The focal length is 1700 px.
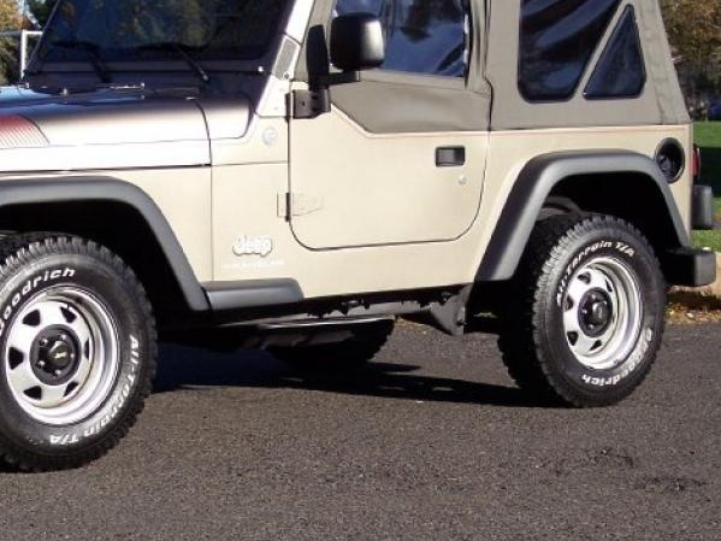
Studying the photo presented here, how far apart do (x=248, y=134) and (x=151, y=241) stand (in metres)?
0.58

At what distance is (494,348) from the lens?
9.67 metres

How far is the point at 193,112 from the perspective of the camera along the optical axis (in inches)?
259

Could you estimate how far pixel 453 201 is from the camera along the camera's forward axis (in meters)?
7.41

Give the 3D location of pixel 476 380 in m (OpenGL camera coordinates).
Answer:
(0.58, -0.55, -8.65)

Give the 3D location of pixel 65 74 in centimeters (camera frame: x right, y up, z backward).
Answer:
(-132, 88, -751)

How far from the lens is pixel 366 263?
7125mm

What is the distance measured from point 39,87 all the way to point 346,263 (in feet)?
5.18

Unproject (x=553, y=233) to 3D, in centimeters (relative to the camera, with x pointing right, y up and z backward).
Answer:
(87, 17, -774)

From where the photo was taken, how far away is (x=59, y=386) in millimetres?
6298

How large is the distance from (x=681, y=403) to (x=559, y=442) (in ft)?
3.91

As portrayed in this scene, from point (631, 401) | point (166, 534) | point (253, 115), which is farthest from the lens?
point (631, 401)

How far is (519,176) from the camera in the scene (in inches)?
303

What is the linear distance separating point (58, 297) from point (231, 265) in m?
0.75

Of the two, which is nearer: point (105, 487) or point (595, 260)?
point (105, 487)

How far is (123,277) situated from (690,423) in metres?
2.73

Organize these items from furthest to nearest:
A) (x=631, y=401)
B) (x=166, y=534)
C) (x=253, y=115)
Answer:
1. (x=631, y=401)
2. (x=253, y=115)
3. (x=166, y=534)

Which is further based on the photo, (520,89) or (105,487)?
(520,89)

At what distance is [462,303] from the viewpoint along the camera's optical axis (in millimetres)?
7668

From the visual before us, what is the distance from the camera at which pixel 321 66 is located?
6893 mm

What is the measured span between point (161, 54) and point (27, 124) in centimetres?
114

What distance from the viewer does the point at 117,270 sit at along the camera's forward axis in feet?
20.9
